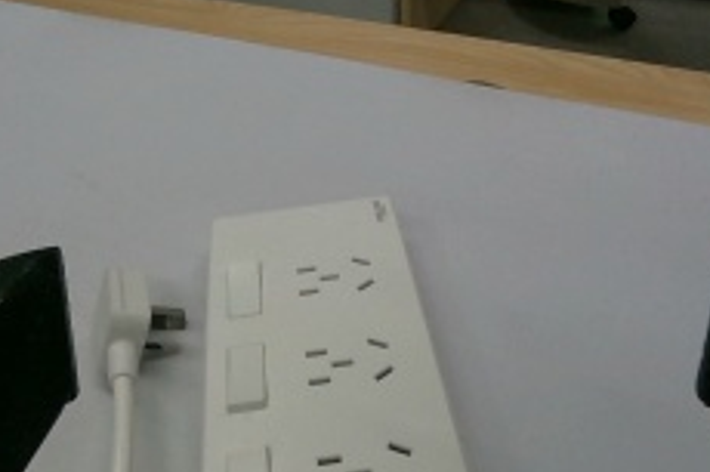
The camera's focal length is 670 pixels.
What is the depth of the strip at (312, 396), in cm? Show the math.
Real size ≈ 8.5 cm
Opposite edges: (205, 396), (446, 396)
Size in pixels = 446 − 205 = 241 px
Distance from the camera = focal length × real size / size in pixels = 670 × 8.5 / 241 = 23.6 cm
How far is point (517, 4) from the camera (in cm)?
184.7
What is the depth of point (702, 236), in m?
0.311
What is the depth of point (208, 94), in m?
0.447
